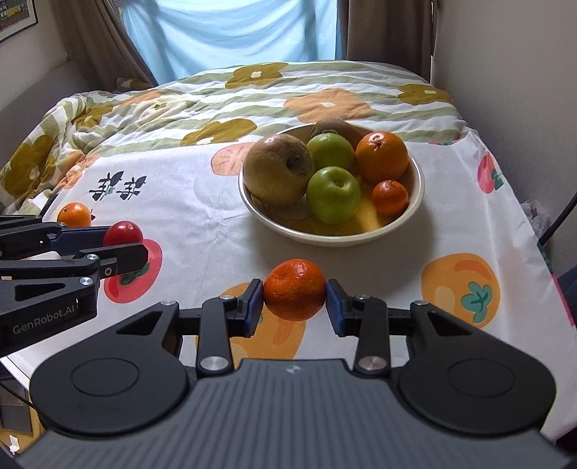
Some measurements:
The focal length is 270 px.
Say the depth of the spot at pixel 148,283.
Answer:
245 millimetres or so.
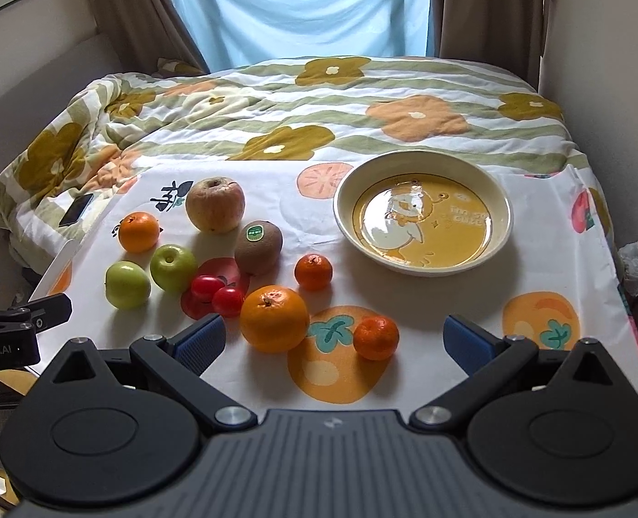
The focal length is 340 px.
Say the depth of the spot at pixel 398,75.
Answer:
1055 millimetres or so.
